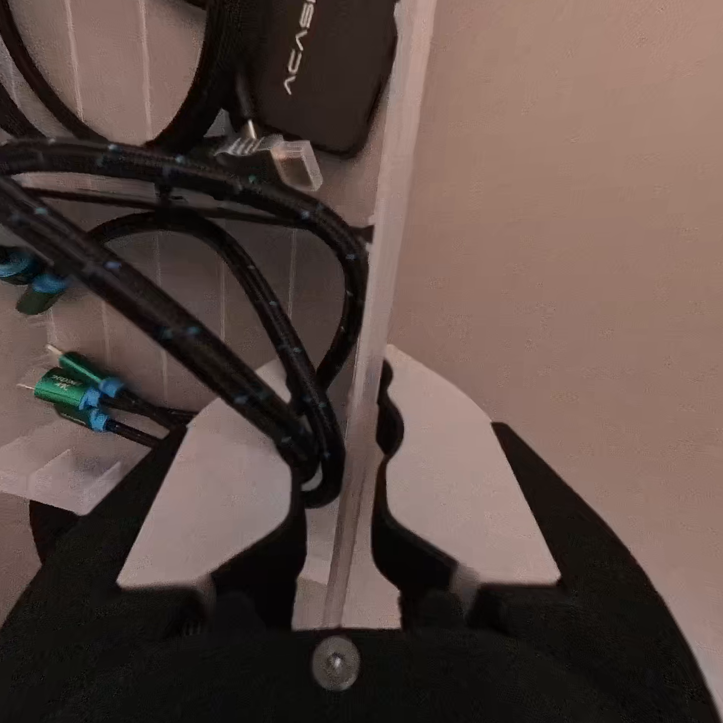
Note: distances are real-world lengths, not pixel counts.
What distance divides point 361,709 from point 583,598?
0.037 meters

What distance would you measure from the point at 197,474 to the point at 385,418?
0.045 meters

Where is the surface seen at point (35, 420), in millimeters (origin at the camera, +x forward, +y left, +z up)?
(224, 188, -34)

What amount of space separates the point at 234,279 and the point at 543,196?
13.5 cm

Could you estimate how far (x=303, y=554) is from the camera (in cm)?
7.8

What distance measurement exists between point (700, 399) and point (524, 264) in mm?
90

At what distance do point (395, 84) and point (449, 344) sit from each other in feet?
0.383

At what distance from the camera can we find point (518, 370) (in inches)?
7.18

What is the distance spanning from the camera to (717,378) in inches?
6.64

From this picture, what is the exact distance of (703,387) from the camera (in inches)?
6.72

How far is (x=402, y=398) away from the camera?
0.104 meters

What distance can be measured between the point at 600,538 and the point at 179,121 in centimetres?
18.4

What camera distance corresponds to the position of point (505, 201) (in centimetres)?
16.4

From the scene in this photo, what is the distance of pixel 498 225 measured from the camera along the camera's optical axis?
16.7 cm

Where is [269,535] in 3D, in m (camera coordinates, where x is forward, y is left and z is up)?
(0.068, 0.016, -0.030)

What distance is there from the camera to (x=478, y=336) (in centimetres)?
18.1

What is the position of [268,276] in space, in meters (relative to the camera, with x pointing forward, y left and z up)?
(0.186, 0.043, 0.039)

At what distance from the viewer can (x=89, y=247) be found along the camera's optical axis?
0.225ft
